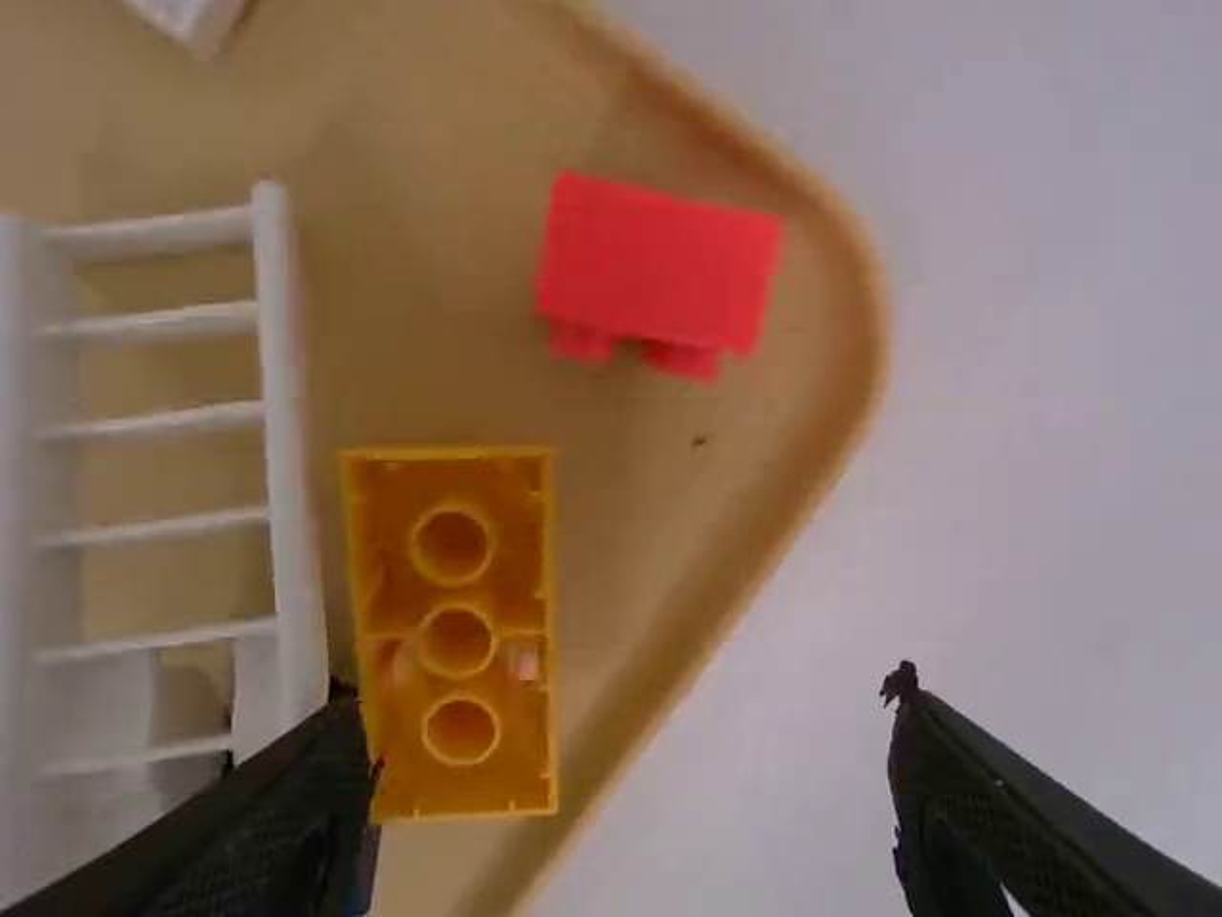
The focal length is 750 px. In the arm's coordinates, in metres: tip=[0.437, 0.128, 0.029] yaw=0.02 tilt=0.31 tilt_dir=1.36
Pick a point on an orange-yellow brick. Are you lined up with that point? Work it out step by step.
Orange-yellow brick: pixel (457, 631)
Spot straight below the gripper: (610, 602)
Error right in the image ~ -0.027 m
Error up in the image ~ 0.003 m
Image right, in the arm's axes = (cos(yaw), sin(yaw)) = (cos(0.02), sin(0.02)) = (1.000, 0.020)
Image up, in the arm's axes = (-sin(yaw), cos(yaw)) = (-0.020, 1.000)
Move = error right * image right + error up * image up = -0.027 * (1.000, 0.020) + 0.003 * (-0.020, 1.000) = (-0.027, 0.002) m
New position = tip + move = (0.437, 0.128) + (-0.027, 0.002) = (0.410, 0.130) m
Distance to move = sqrt((-0.027)**2 + 0.002**2) = 0.027 m
Lined up (within 0.02 m)? 0.027 >= 0.02, so no
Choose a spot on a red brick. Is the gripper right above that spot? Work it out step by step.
Red brick: pixel (661, 266)
Spot straight below the gripper: (610, 602)
Error right in the image ~ 0.006 m
Error up in the image ~ 0.060 m
Image right, in the arm's axes = (cos(yaw), sin(yaw)) = (cos(0.02), sin(0.02)) = (1.000, 0.020)
Image up, in the arm's axes = (-sin(yaw), cos(yaw)) = (-0.020, 1.000)
Move = error right * image right + error up * image up = 0.006 * (1.000, 0.020) + 0.060 * (-0.020, 1.000) = (0.005, 0.060) m
New position = tip + move = (0.437, 0.128) + (0.005, 0.060) = (0.442, 0.188) m
Distance to move = sqrt(0.005**2 + 0.060**2) = 0.060 m
Lined up (within 0.02 m)? 0.060 >= 0.02, so no
